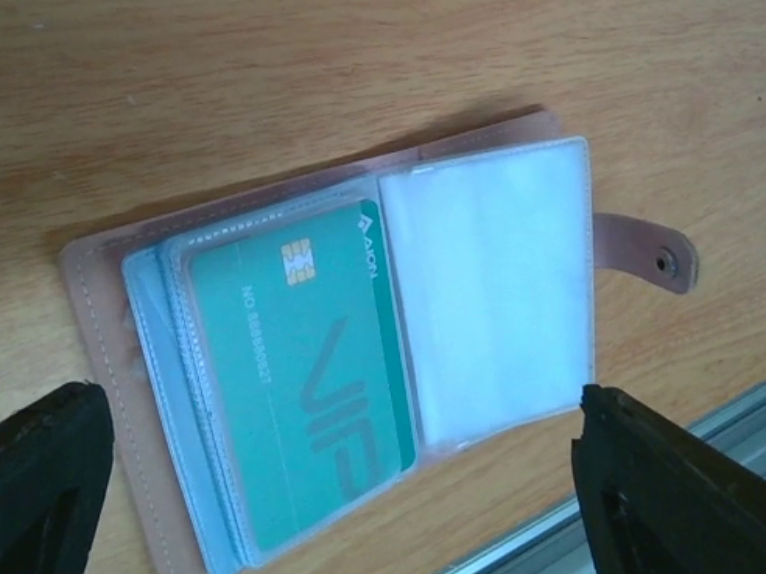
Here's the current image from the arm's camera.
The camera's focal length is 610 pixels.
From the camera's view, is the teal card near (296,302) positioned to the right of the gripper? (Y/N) N
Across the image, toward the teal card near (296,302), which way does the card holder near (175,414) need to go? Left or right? right
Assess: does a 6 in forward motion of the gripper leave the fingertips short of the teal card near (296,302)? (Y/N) N
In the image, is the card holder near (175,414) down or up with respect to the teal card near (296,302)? down
